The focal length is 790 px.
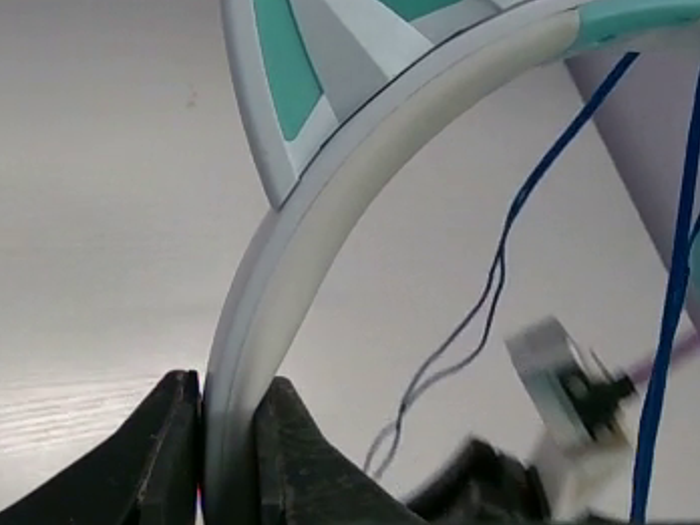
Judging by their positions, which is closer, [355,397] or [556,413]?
[556,413]

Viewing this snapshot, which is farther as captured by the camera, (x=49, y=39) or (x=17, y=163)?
(x=49, y=39)

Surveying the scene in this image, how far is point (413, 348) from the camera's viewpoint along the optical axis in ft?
2.00

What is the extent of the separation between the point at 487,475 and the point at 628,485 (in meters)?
0.36

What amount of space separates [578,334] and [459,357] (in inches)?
5.26

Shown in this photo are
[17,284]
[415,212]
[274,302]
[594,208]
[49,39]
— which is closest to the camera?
[274,302]

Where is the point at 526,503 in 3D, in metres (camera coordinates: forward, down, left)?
(0.302, 0.092, -0.066)

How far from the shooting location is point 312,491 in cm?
8.8

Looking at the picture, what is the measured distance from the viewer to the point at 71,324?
0.49 m

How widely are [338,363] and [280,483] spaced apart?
48.5 centimetres

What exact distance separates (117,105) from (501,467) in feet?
1.35

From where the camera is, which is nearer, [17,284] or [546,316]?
[17,284]

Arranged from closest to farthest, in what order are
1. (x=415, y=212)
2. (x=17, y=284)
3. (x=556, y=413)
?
1. (x=556, y=413)
2. (x=17, y=284)
3. (x=415, y=212)

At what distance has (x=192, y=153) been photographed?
0.60m

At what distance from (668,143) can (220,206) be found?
47.0cm

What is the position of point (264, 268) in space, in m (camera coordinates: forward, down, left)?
(0.124, 0.001, 0.014)

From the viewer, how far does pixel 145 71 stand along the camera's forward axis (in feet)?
2.02

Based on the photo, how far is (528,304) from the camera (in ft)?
2.27

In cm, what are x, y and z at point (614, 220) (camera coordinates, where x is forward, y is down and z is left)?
(80.2, -4.0, -25.5)

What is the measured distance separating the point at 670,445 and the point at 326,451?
0.66 m

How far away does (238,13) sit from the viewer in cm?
12.4

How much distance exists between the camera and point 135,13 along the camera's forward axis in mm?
641

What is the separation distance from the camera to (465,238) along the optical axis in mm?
694
